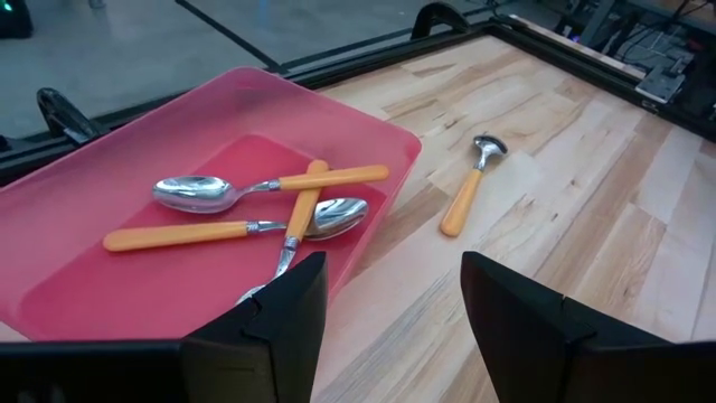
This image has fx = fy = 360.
Operator: Distance of the spot at pixel column 379, row 144 from the lens?
a) 23 cm
b) 32 cm
Robot: b) 32 cm
Operator: Range to the spot at pixel column 3, row 162?
a) 27 cm
b) 52 cm
Robot: a) 27 cm
Operator: how far away is the spot at pixel column 227, row 162 from the camera in this shot
a) 34 cm
b) 19 cm
Robot: a) 34 cm
Operator: Which is nearer to the camera, would you say: the spot at pixel column 620, row 97 or the spot at pixel column 404, row 24?
a) the spot at pixel column 620, row 97
b) the spot at pixel column 404, row 24
Robot: a) the spot at pixel column 620, row 97
Operator: Tell me if the spot at pixel column 520, row 35 is nearer to the camera than 55 cm.
a) No
b) Yes
Robot: a) No
